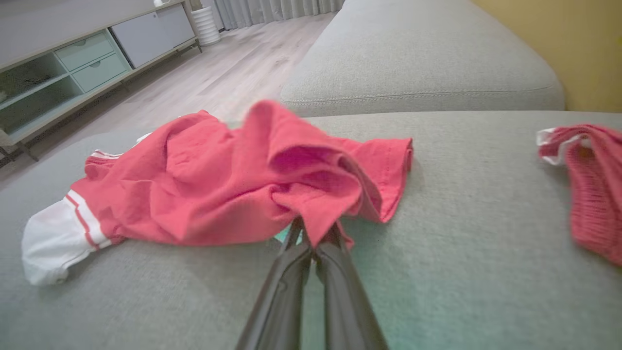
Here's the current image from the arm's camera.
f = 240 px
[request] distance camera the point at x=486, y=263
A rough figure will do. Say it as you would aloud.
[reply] fifteen centimetres
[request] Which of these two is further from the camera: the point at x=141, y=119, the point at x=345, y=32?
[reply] the point at x=141, y=119
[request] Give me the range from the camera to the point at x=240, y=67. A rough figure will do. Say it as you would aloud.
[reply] one hundred ninety-one centimetres
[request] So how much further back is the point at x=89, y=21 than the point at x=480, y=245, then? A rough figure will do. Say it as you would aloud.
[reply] one hundred sixty-six centimetres
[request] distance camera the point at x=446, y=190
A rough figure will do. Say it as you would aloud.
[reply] twenty centimetres
